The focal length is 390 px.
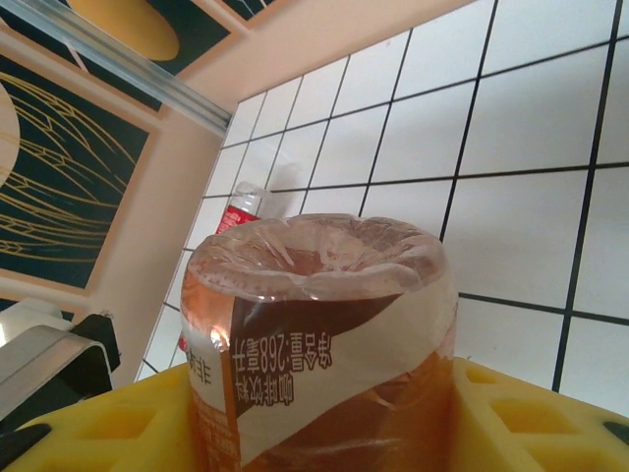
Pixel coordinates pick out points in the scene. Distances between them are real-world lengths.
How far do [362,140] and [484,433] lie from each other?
0.41 m

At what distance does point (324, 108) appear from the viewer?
20.49 inches

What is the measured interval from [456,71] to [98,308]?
2.191 ft

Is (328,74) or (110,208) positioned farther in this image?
(110,208)

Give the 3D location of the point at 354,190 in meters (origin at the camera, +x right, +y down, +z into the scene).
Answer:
(0.043, -0.054, 0.422)

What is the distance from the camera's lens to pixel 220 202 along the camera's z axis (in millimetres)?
654

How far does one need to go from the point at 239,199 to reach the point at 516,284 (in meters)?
0.43

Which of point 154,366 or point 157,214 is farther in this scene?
point 157,214

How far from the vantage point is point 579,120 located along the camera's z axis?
274 mm

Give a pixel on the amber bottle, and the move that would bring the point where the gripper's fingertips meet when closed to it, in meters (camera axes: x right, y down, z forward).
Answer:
(314,324), offset (-0.002, -0.021, -0.033)

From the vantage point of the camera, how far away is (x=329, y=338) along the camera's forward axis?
6.0cm

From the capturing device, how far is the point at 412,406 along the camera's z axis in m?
0.07

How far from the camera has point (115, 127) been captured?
693 mm

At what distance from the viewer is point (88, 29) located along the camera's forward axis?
2.079ft

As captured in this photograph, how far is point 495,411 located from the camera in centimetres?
6.7

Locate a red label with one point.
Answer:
(234, 220)

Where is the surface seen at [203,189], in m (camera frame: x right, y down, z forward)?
(-0.209, -0.096, 0.735)

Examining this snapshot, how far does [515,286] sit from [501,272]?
1.4cm

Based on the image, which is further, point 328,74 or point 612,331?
point 328,74
